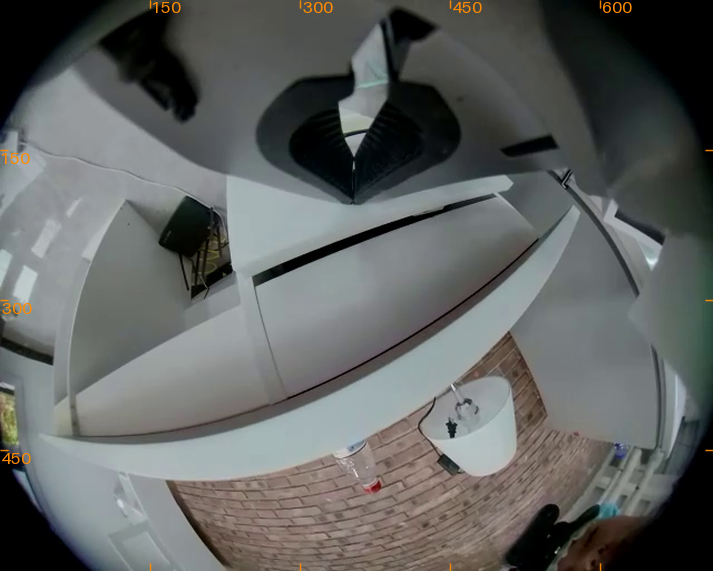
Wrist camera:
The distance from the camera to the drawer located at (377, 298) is 108 millimeters.
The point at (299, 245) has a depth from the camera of 103 millimeters.
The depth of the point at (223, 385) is 88 millimeters.
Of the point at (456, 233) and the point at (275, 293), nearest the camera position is the point at (275, 293).
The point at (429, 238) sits 131 millimeters from the camera.
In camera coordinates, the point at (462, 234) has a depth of 134 millimeters.
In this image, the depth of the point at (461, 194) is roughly 128 millimeters.
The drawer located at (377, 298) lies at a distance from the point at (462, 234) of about 105 millimeters.
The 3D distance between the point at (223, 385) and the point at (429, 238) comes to 191 millimeters.
